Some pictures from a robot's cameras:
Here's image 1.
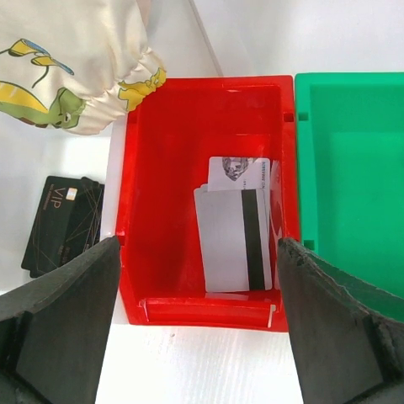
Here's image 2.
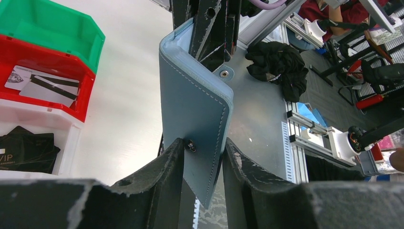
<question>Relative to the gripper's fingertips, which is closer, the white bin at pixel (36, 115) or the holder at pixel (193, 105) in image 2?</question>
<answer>holder</answer>
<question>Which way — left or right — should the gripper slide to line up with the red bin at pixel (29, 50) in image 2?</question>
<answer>left</answer>
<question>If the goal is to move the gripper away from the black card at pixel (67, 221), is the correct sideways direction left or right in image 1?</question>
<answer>right</answer>
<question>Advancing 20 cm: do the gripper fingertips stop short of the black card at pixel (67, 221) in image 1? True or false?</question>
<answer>false</answer>
